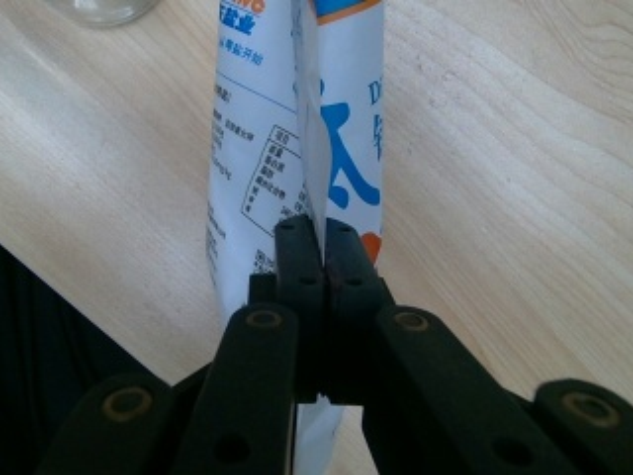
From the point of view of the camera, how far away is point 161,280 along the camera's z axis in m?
0.22

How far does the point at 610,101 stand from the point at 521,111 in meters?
0.05

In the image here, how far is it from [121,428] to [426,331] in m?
0.05

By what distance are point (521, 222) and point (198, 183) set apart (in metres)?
0.17

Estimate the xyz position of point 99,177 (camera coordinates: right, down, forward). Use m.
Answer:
(-0.112, -0.031, 0.212)

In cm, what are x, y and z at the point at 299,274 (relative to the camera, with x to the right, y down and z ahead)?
(-0.4, 0.7, 8.6)

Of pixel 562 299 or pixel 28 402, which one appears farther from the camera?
pixel 28 402

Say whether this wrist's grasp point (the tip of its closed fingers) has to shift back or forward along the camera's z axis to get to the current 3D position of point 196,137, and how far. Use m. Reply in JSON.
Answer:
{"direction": "forward", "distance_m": 0.102}

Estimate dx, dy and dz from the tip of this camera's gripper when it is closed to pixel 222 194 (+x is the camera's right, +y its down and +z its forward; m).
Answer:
(-0.034, -0.023, 0.049)

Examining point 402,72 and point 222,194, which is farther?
point 402,72

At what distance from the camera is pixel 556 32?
0.736 feet

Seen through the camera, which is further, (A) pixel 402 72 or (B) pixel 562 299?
(B) pixel 562 299

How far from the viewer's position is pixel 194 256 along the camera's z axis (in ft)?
0.73

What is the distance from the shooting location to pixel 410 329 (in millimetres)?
73

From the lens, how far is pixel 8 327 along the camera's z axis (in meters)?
0.27

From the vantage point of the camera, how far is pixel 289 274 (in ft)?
0.28

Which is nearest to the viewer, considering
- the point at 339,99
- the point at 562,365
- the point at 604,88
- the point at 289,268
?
the point at 289,268

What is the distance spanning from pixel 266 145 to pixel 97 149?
0.370ft

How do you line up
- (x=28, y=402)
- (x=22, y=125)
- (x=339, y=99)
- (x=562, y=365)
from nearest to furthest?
(x=339, y=99)
(x=22, y=125)
(x=562, y=365)
(x=28, y=402)

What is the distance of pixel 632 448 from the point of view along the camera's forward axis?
0.178 feet

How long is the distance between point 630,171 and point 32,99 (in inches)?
12.22

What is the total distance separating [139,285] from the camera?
0.22 meters

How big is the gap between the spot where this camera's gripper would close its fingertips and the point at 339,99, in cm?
4.8

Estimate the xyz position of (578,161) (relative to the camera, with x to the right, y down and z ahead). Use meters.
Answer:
(0.136, -0.040, 0.237)

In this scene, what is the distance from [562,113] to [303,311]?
21.2 centimetres

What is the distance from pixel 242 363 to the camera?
0.204 feet

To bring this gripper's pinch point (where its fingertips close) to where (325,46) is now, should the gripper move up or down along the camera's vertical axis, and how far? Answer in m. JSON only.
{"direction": "up", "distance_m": 0.057}
